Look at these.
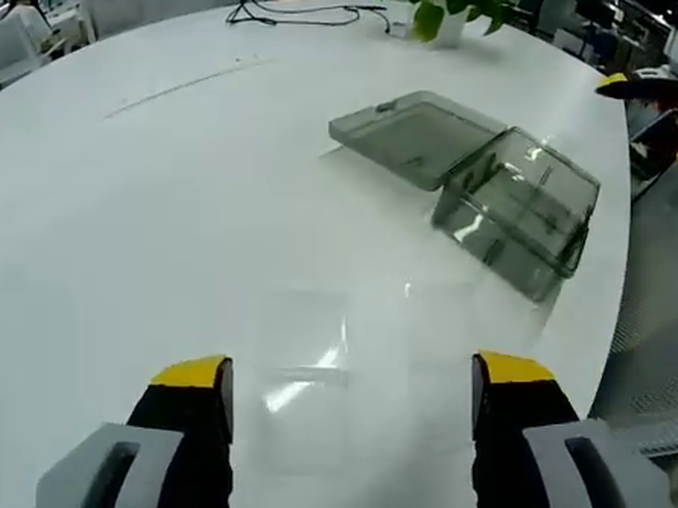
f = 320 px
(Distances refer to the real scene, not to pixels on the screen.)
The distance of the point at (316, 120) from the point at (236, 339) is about 9.8 in.
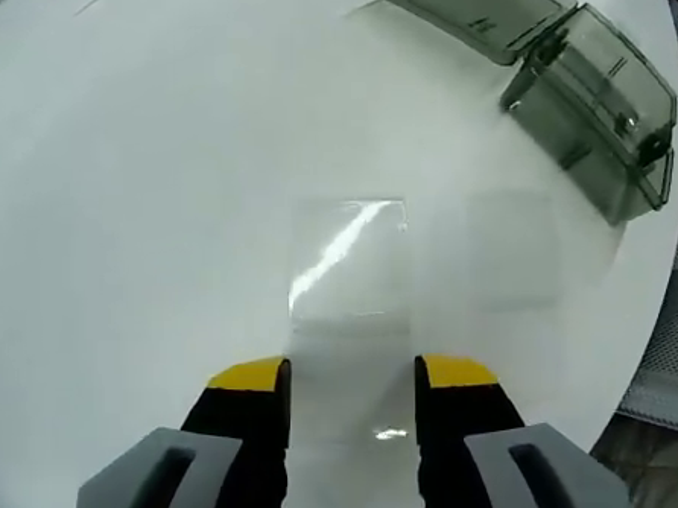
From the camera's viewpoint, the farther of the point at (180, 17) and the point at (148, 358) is the point at (180, 17).
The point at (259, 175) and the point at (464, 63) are 5.8 in apart.
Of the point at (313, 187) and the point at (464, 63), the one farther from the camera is the point at (464, 63).
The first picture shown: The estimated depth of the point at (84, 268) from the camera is 7.3 in.
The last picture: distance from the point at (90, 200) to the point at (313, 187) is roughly 5.1 in
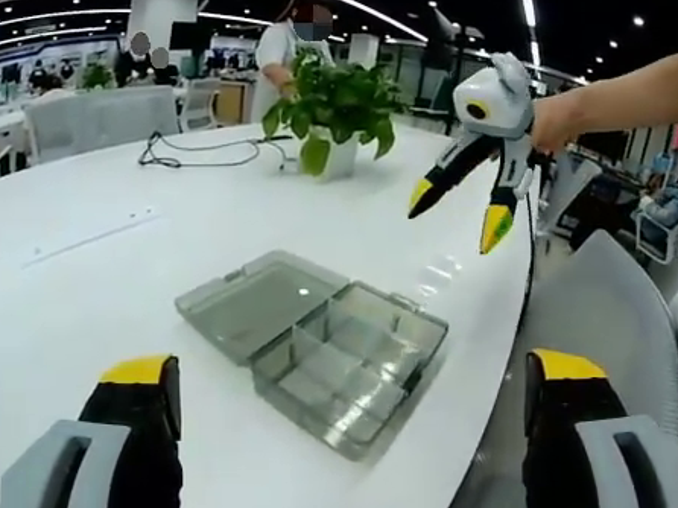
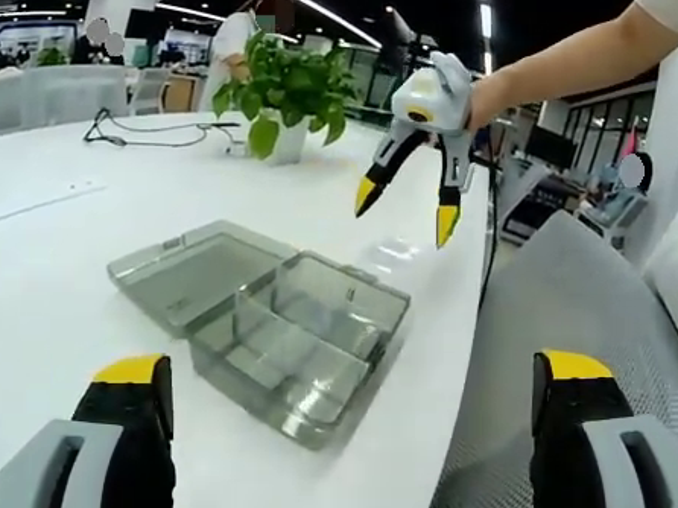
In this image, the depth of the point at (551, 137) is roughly 100.4 in.
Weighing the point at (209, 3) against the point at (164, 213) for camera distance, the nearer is the point at (164, 213).
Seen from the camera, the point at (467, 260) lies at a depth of 19.5 in.
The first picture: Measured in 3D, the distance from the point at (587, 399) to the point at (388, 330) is 6.3 in.
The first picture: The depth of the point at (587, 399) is 6.3 in.
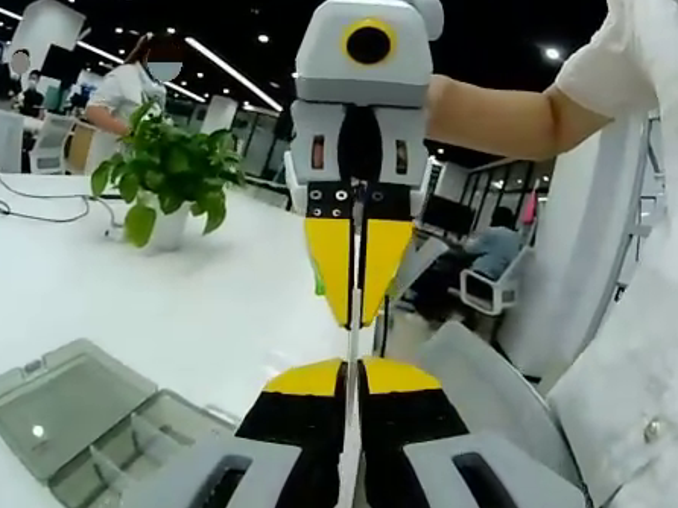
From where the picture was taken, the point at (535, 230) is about 90.6 in away.
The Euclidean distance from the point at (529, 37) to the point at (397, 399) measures 135.2 in.
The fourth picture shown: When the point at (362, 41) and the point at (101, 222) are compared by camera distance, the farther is the point at (362, 41).
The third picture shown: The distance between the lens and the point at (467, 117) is 11.7 in.
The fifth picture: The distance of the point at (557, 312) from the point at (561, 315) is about 2.1 in.
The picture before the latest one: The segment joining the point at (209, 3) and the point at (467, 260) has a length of 229.2 in.
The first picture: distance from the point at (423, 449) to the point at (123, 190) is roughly 11.8 in
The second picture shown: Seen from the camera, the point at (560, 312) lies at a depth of 5.4 in.
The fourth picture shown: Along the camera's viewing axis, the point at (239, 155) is 28.4 in out.
